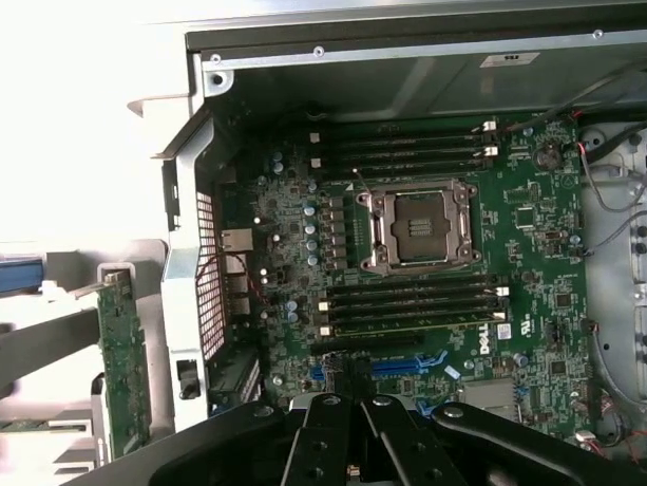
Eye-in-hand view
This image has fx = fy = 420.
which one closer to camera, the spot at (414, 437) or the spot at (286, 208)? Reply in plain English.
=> Checking the spot at (414, 437) against the spot at (286, 208), the one with less depth is the spot at (414, 437).
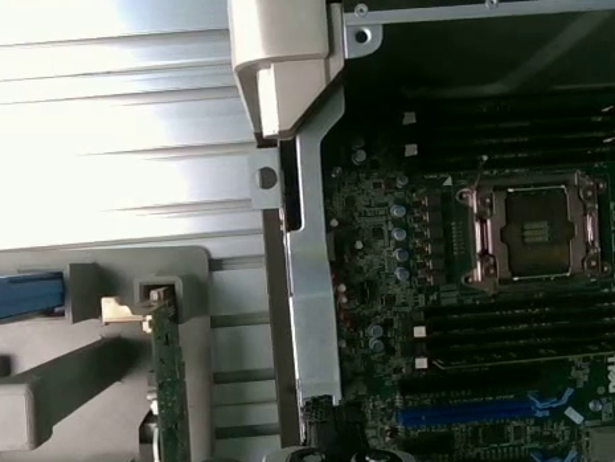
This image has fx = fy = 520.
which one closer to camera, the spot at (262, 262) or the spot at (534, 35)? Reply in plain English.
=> Checking the spot at (262, 262) against the spot at (534, 35), the one with less depth is the spot at (534, 35).
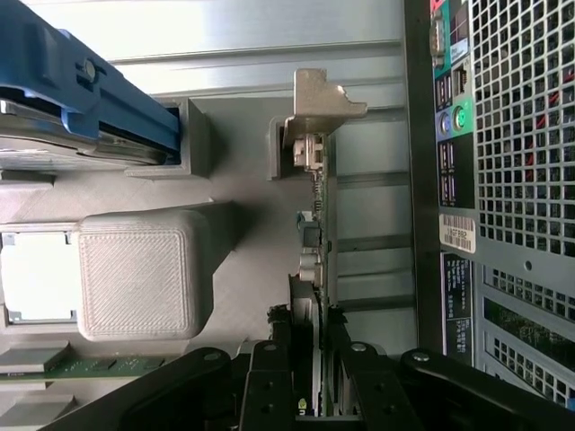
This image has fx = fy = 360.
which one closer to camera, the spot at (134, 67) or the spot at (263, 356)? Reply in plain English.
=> Checking the spot at (134, 67) against the spot at (263, 356), the one with less depth is the spot at (263, 356).
